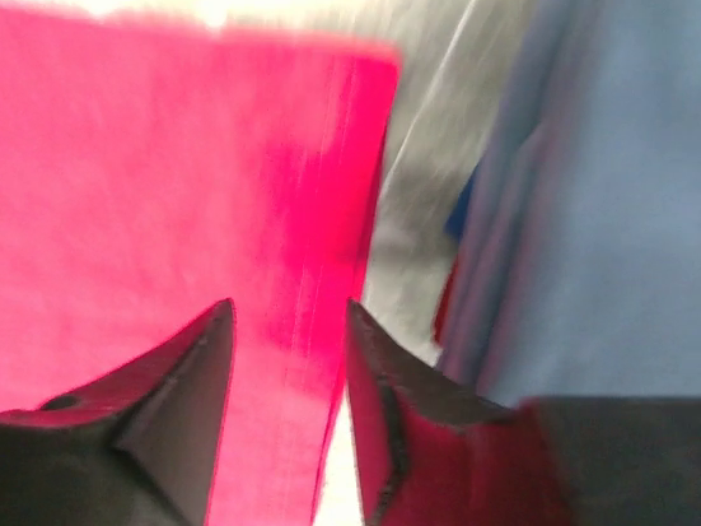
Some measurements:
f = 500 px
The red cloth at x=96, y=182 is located 3.3 in from the end effector's fingertips.
